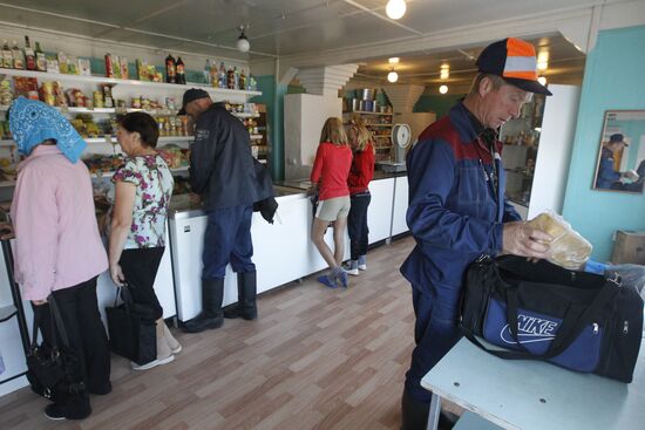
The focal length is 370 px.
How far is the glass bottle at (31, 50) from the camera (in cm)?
348.6
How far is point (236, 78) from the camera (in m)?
5.180
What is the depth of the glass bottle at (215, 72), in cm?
494.5
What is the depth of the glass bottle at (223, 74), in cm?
502.7
